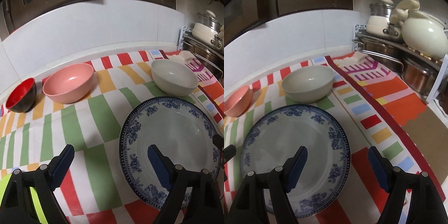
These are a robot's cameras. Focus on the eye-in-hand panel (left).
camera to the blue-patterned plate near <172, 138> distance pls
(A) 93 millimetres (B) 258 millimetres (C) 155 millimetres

(C) 155 millimetres

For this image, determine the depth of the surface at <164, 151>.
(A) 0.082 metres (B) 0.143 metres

(B) 0.143 metres

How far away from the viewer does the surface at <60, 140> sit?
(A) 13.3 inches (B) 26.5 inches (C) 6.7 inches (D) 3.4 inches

(C) 6.7 inches

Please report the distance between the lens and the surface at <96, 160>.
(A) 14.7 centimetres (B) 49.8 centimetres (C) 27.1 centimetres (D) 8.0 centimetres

(A) 14.7 centimetres

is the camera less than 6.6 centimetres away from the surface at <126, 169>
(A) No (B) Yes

(A) No

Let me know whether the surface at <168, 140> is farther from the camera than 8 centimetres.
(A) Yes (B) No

(A) Yes

